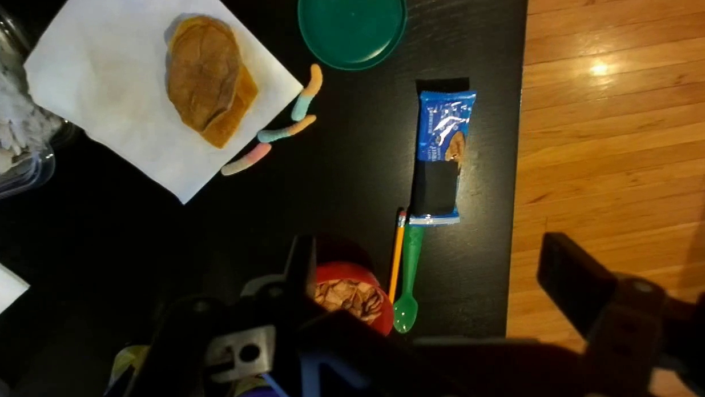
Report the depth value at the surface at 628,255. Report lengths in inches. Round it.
It's about 66 in away.

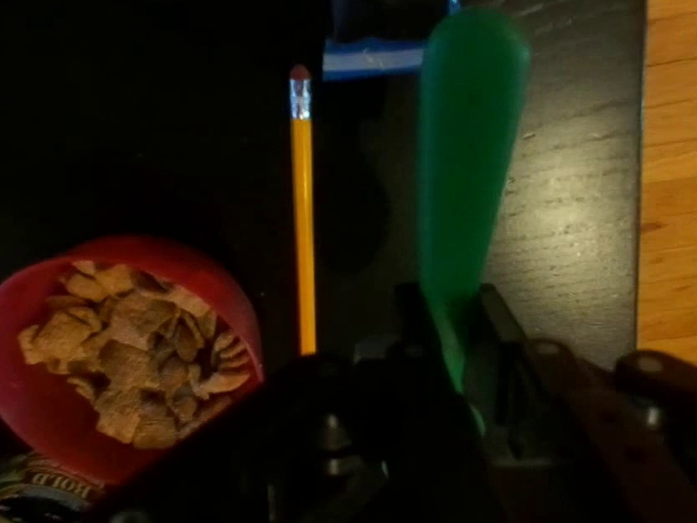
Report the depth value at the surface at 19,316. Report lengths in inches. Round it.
It's about 10 in away.

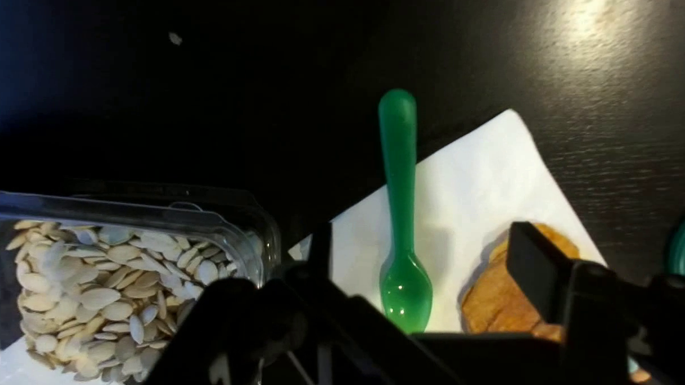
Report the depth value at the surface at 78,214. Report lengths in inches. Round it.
It's about 9 in away.

